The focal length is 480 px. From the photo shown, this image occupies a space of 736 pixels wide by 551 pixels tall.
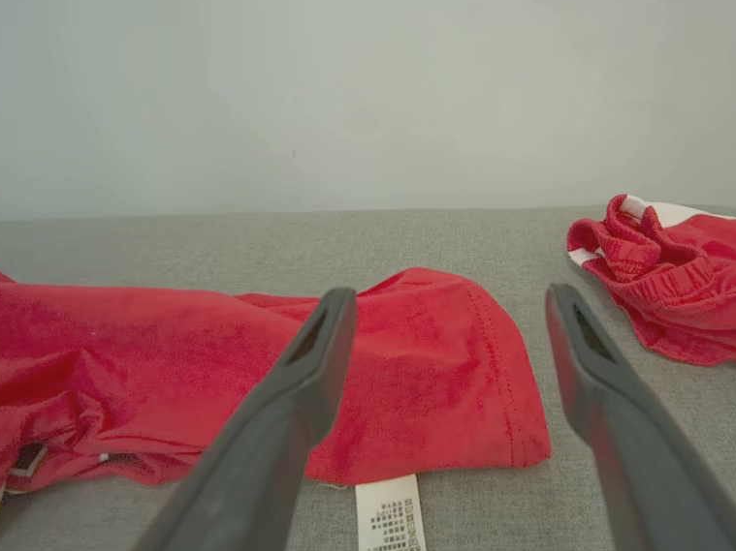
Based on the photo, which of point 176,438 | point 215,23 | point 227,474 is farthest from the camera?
point 215,23

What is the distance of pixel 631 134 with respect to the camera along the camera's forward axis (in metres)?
0.50

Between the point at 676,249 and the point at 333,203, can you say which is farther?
the point at 333,203

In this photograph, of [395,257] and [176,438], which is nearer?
[176,438]

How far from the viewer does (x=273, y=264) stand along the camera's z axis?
0.36 meters

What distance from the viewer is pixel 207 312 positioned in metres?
0.23

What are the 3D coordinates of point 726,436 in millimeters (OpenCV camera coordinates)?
(168, 76, 193)

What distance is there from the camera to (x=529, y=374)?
207 millimetres

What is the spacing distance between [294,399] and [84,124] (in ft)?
2.19

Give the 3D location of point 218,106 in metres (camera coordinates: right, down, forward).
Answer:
(-0.166, -0.194, 0.591)

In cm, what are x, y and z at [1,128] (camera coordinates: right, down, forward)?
(-43.5, -17.7, 65.9)

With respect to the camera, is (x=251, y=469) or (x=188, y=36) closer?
(x=251, y=469)

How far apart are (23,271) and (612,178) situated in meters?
0.57

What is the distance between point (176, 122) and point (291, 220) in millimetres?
267

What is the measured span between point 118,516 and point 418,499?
0.12m

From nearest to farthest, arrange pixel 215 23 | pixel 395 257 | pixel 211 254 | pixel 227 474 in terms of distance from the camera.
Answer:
1. pixel 227 474
2. pixel 395 257
3. pixel 211 254
4. pixel 215 23

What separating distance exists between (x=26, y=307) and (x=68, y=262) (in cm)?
18.5

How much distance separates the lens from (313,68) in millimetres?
545

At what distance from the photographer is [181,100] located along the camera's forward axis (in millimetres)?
595

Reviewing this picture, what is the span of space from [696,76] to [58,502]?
2.046 ft

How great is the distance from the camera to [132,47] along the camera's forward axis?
575mm

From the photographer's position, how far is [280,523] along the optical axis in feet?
0.23

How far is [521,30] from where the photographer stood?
0.48 metres
